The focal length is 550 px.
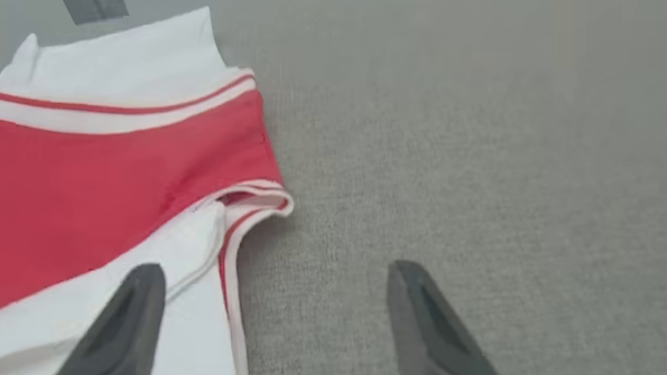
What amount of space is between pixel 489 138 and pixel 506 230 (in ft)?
0.166

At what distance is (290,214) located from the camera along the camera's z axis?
0.214m

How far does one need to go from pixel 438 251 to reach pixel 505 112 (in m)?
0.084

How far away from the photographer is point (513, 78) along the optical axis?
0.881 ft

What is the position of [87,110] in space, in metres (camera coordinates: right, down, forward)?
(-0.121, -0.038, 0.263)

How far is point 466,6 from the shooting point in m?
0.330

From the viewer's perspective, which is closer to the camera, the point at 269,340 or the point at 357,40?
the point at 269,340

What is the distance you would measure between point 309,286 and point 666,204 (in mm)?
127

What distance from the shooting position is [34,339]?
16.2cm

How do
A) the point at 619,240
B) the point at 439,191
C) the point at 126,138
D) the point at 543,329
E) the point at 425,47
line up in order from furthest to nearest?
the point at 425,47, the point at 126,138, the point at 439,191, the point at 619,240, the point at 543,329

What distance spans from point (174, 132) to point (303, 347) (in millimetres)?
121

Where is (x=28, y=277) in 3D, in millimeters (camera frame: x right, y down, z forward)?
(-117, 34, 198)

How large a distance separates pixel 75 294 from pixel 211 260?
0.049 m

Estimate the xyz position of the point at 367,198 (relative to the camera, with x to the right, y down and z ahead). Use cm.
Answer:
(1.2, 0.5, 21.6)

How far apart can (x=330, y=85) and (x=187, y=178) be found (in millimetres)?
93

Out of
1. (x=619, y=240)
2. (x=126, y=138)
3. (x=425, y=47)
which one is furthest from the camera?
(x=425, y=47)

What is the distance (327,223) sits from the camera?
0.209 m

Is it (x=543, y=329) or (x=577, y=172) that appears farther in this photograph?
(x=577, y=172)

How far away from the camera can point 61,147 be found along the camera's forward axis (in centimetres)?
24.8

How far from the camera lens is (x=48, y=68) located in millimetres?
297

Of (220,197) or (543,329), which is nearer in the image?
(543,329)

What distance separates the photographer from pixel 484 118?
248 mm

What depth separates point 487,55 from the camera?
11.28 inches
